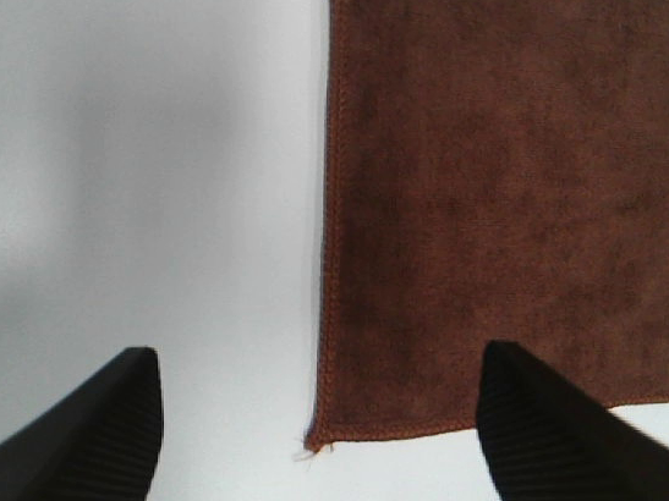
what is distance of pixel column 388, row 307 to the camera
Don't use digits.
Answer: Two hundred two millimetres.
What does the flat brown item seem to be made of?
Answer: It seems to be made of soft fabric.
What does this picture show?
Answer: It shows part of a brown cloth lying on a pale surface, with two dark gripper fingers at the bottom of the view.
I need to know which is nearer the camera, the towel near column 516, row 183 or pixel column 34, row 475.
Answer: Pixel column 34, row 475.
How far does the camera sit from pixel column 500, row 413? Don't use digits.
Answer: One hundred eleven millimetres.
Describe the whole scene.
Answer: A brown cloth with a stitched edge lies flat on a plain, pale surface, running out of view at the top and right. A few loose threads stick out at its lower left corner. Two dark shapes, likely the gripper's fingers, come in from the bottom left and bottom right, and soft shadows fall on the surface at the left.
